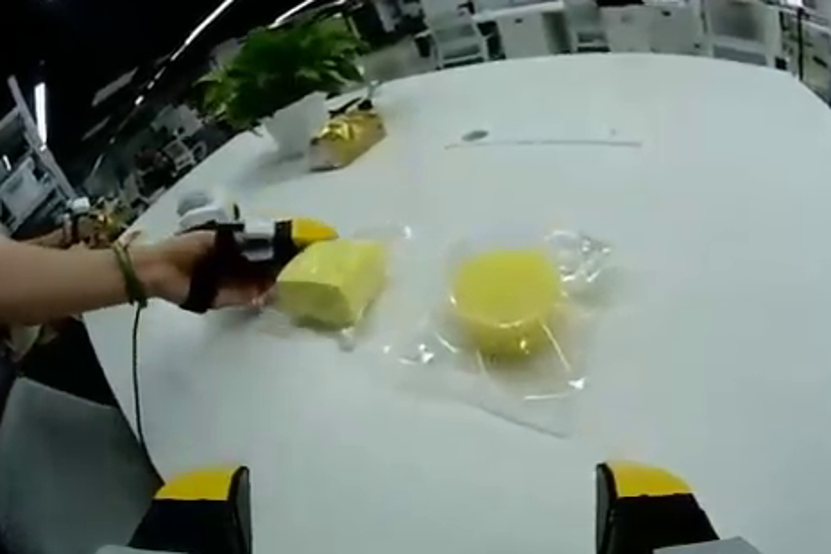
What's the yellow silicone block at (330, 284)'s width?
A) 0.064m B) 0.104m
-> B
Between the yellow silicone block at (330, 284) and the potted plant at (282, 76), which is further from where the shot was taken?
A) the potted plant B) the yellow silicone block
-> A
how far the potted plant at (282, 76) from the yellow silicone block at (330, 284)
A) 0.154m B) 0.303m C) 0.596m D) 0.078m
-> C
